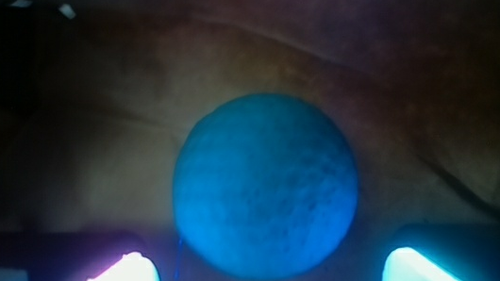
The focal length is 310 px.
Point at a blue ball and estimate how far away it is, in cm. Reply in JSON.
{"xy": [267, 177], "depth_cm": 5.8}
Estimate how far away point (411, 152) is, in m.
0.082
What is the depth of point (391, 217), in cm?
8.3
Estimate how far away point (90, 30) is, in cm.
7.7
